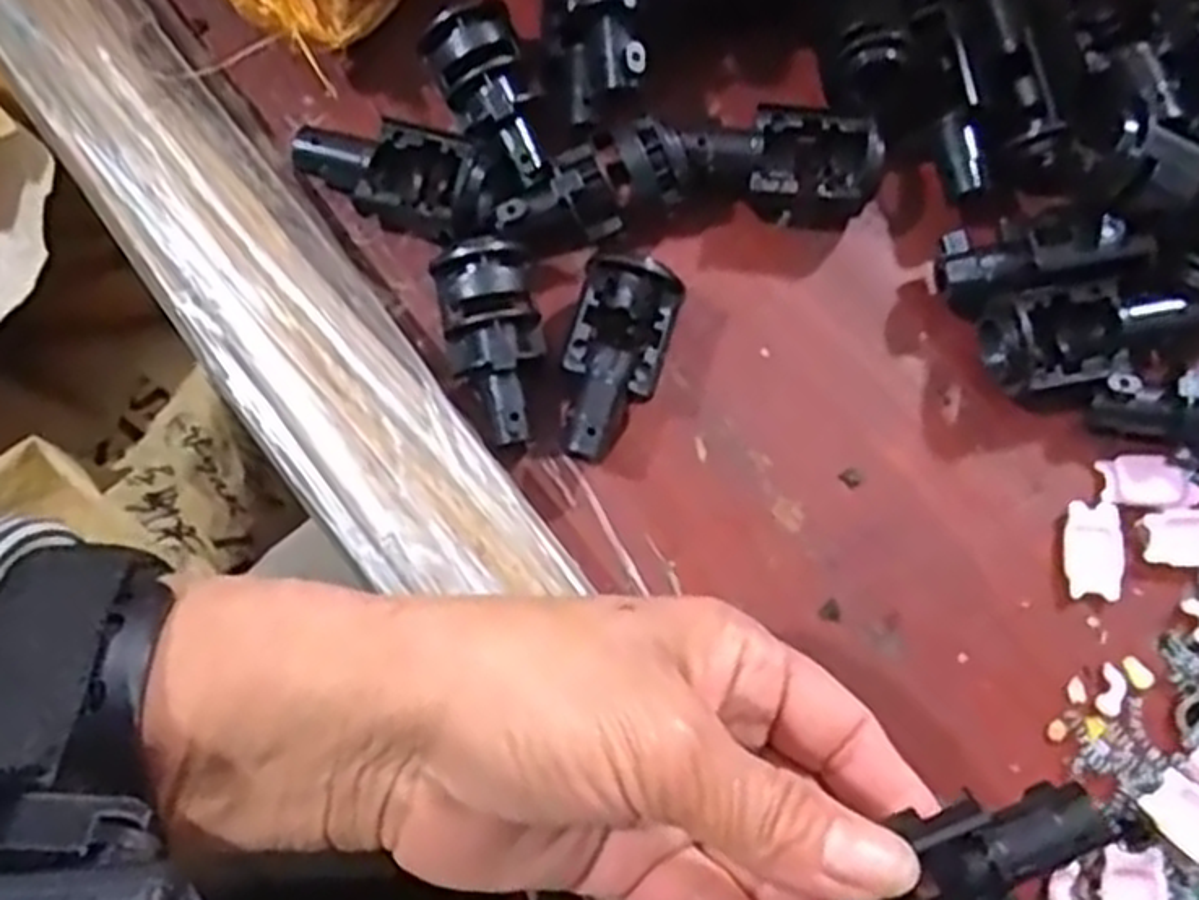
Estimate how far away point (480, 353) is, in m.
0.27
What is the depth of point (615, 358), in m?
0.27
